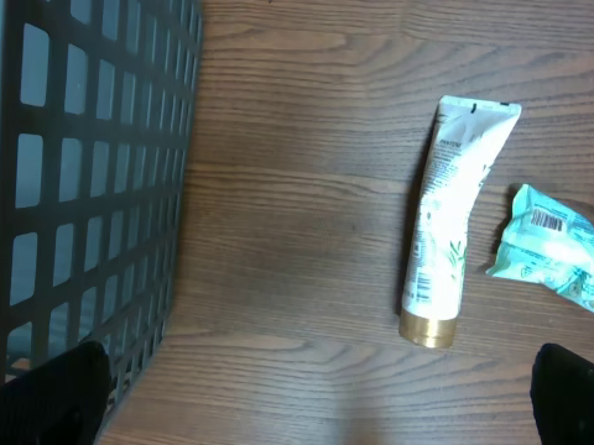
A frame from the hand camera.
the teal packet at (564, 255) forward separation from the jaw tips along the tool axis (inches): 8.2
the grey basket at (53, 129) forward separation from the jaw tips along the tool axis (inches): 3.2
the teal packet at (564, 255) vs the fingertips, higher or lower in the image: higher
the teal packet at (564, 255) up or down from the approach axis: down
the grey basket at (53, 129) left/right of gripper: left
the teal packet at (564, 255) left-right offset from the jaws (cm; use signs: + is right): 20.2
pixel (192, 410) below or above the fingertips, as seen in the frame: below
